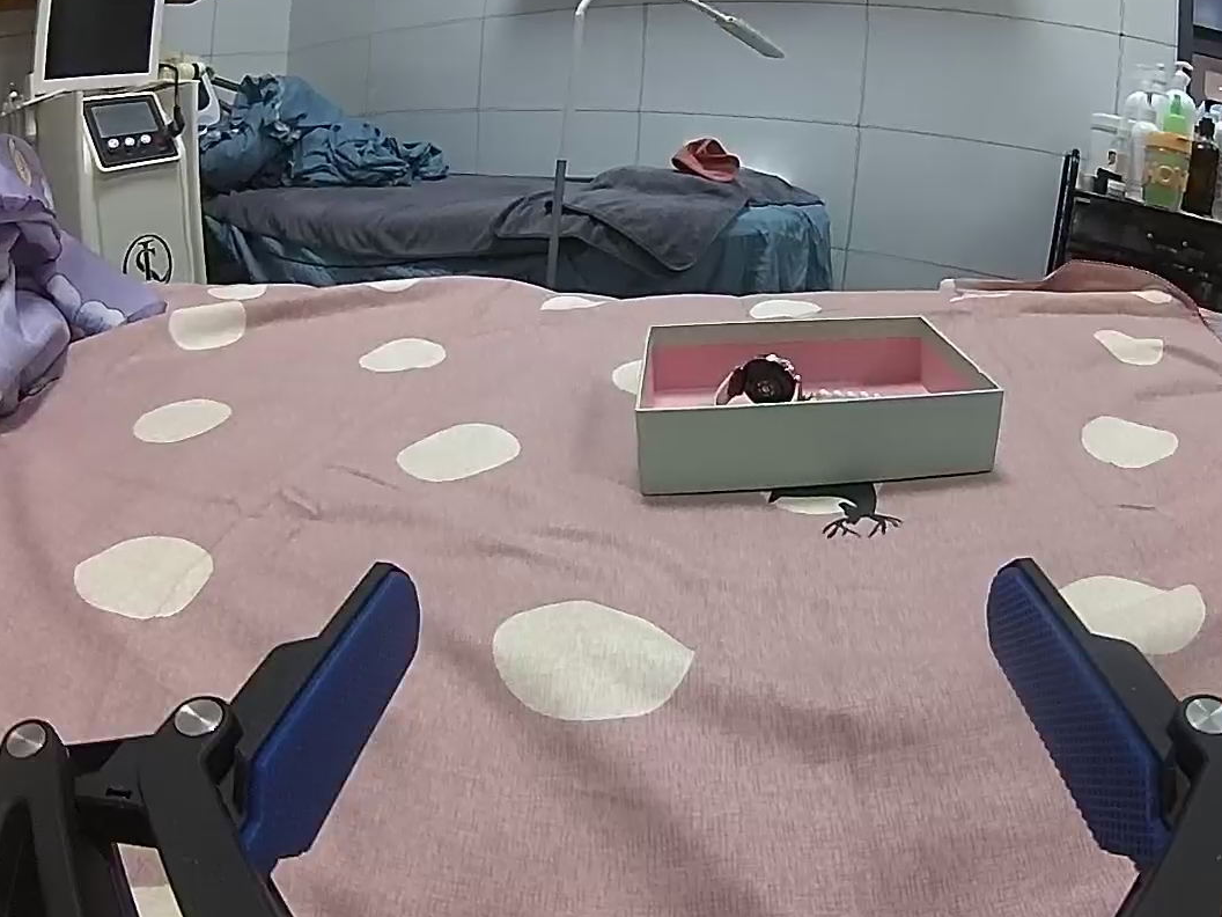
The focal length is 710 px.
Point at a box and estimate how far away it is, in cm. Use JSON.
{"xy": [935, 415], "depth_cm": 36.6}
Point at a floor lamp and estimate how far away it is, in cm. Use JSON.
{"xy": [736, 28], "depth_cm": 124.6}
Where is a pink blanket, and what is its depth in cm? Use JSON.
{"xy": [704, 797], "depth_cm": 17.7}
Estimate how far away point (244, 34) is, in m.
2.234
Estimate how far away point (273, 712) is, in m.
0.065
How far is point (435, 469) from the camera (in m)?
0.363
